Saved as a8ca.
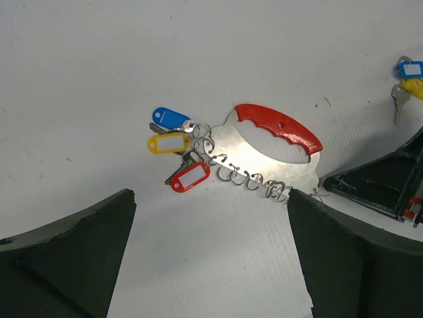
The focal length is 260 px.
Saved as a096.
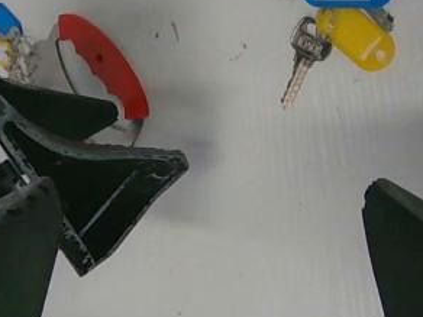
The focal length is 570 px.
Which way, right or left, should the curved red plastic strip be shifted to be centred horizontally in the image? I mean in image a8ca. left
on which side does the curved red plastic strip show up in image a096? left
